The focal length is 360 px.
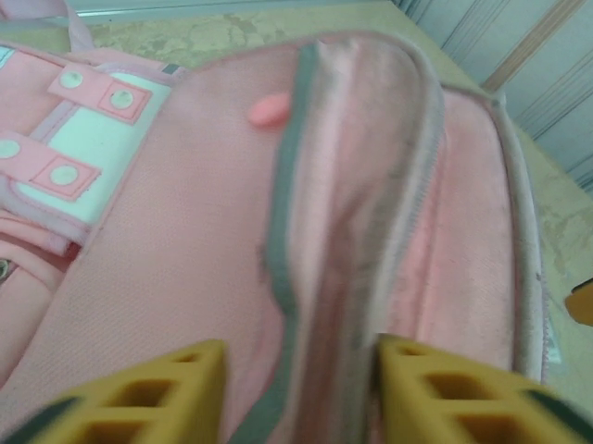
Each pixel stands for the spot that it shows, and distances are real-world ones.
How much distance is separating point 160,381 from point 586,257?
1.789 ft

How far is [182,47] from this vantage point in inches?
16.44

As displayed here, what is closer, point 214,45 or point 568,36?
point 214,45

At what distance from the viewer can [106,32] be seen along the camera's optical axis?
39.2 cm

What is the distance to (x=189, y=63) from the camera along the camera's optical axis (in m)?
0.41

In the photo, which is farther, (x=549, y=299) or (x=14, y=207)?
(x=549, y=299)

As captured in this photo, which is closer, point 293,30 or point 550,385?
point 550,385

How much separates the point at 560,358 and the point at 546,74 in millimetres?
445

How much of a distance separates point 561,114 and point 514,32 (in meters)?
0.15

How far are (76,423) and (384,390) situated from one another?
5.8cm

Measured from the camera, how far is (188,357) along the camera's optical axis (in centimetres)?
8.0

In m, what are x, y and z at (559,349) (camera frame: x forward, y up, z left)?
(0.358, -0.130, -0.267)

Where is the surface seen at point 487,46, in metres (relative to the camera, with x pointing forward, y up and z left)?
(0.613, 0.297, -0.335)

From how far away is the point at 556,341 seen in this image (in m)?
0.36

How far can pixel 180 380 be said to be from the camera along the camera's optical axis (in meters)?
0.07

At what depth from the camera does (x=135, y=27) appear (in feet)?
1.35

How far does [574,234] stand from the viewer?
1.525 ft
